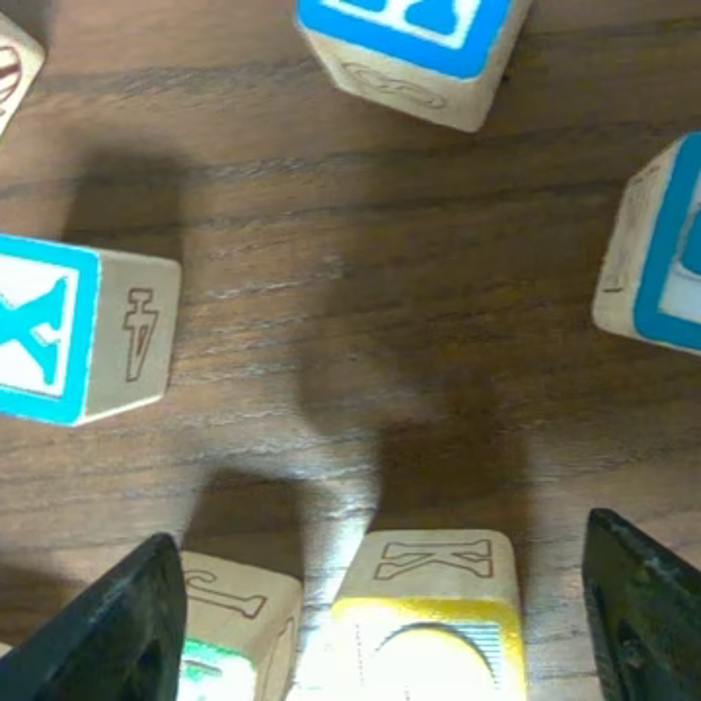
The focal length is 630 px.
> If you ran np.fliplr on the photo, which side would the green-lettered block @ <224, 633> appear on, right or left?
right
> Which way does the yellow block @ <417, 624> slide in the picture if it's pulled away from the green-lettered block @ <224, 633>, right or left?
right
